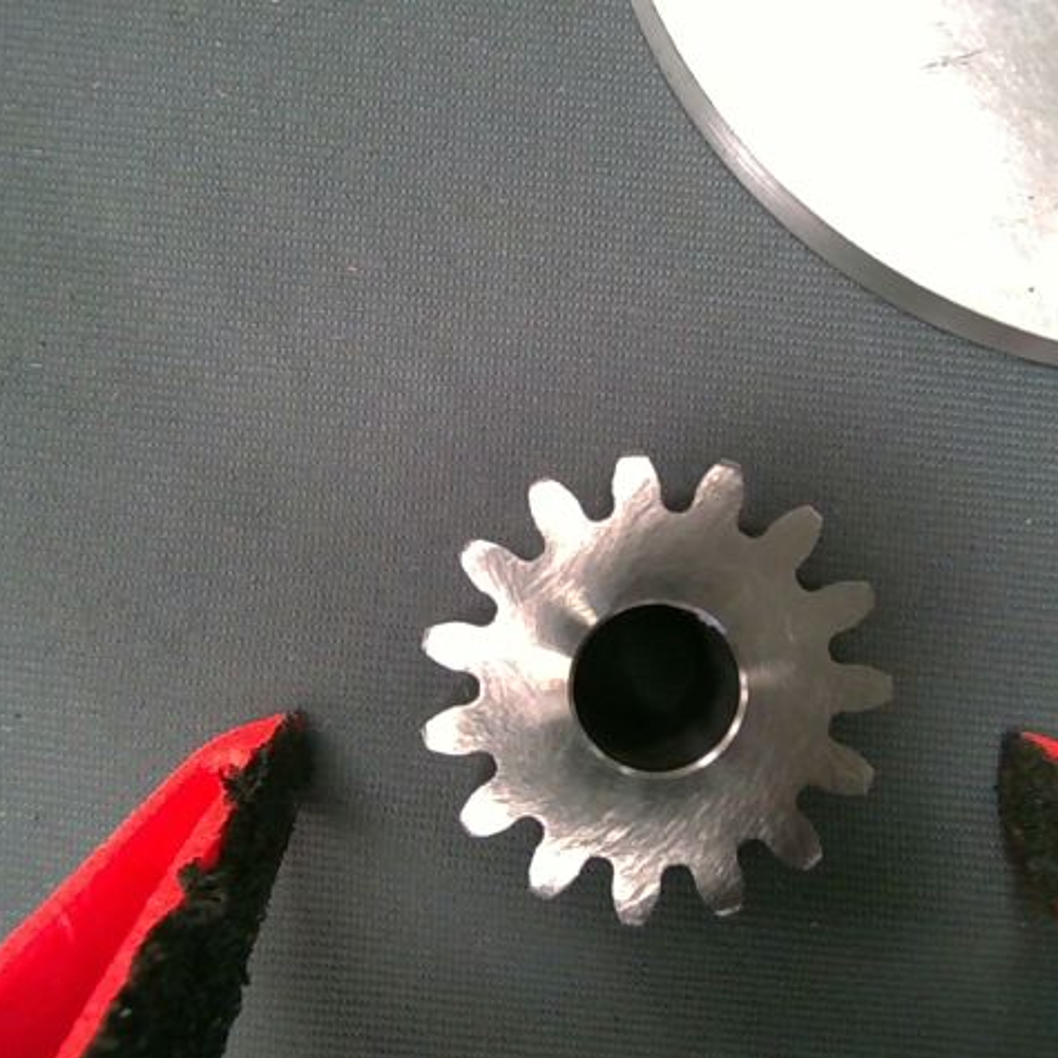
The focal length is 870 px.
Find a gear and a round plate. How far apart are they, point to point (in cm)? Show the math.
Gear: at (657, 670), depth ≈ 9.7 cm
Round plate: at (969, 155), depth ≈ 9.3 cm
Difference in the image plane ≈ 6.6 cm
Depth difference = 9.7 - 9.3 = 0.4 cm
Straight-line distance = sqrt(difference in the image plane^2 + depth difference^2) = sqrt(6.6^2 + 0.4^2) = 6.6 cm
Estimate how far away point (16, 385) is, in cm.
9.8
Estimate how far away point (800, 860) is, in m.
0.07
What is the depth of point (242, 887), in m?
0.08
